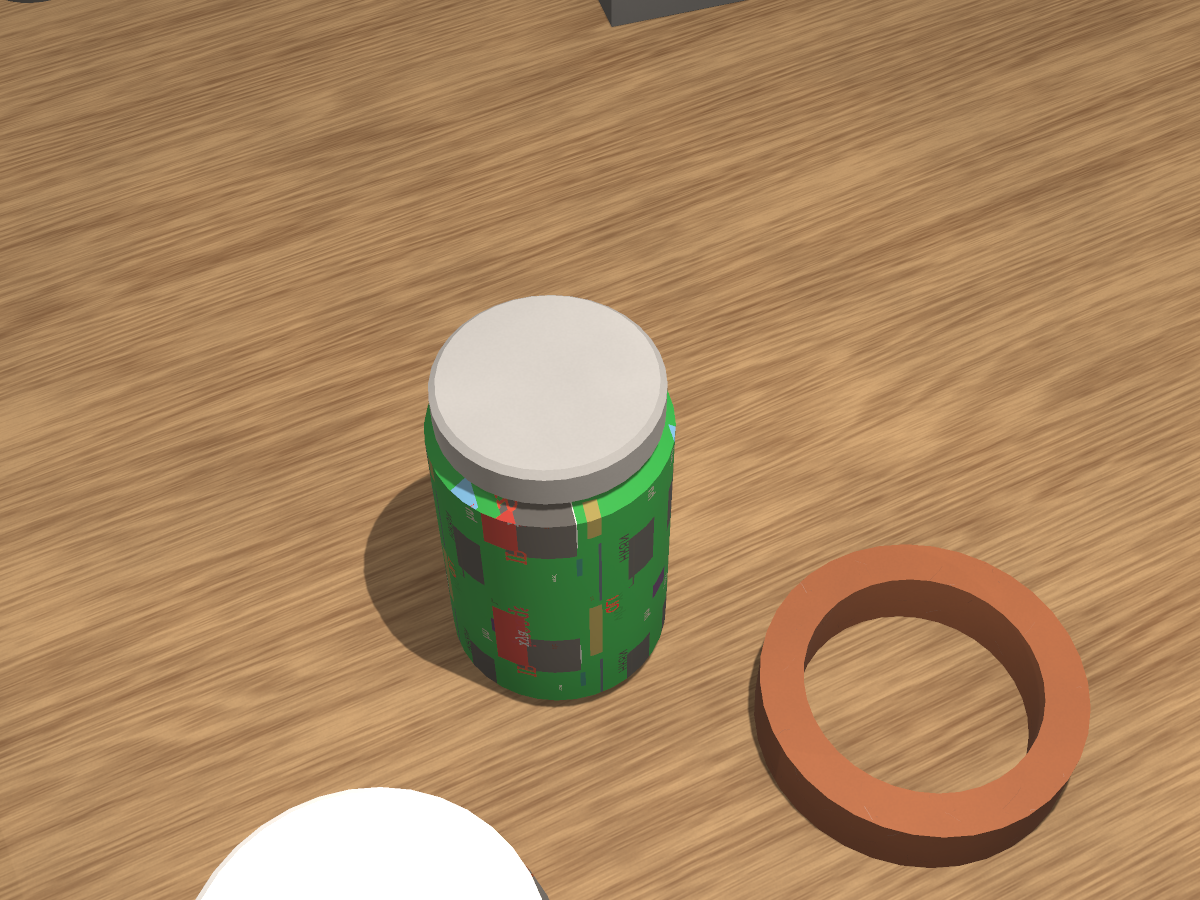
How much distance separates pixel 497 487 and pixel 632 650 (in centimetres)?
10.4

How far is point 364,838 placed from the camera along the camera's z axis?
13.36 inches

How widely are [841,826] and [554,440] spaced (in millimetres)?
157

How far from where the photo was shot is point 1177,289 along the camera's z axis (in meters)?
0.615

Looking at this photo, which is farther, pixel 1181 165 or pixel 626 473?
pixel 1181 165

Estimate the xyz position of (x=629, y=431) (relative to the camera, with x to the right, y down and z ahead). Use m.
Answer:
(0.008, -0.005, 0.412)

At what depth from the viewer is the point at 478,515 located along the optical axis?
42.3 cm

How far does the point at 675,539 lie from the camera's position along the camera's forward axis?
54.4cm

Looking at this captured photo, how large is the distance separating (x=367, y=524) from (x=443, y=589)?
4.0cm

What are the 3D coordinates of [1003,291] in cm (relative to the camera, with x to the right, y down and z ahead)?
(16.3, -6.4, 61.5)

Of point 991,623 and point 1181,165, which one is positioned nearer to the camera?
point 991,623

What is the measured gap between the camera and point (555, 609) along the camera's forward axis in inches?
17.82

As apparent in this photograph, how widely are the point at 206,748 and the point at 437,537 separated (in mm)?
108

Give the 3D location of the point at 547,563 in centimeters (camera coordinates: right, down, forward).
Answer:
(-1.5, 3.2, 43.2)

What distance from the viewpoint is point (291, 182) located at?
2.150 ft

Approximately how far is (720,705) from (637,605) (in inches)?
2.22

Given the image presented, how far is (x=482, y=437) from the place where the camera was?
16.19 inches

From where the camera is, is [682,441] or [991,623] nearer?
[991,623]

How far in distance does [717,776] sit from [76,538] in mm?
244

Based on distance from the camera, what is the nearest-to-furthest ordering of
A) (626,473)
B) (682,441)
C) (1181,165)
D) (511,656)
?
(626,473)
(511,656)
(682,441)
(1181,165)

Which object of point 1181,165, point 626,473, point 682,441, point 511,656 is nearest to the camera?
point 626,473

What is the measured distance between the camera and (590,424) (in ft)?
1.357

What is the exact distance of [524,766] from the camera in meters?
0.491
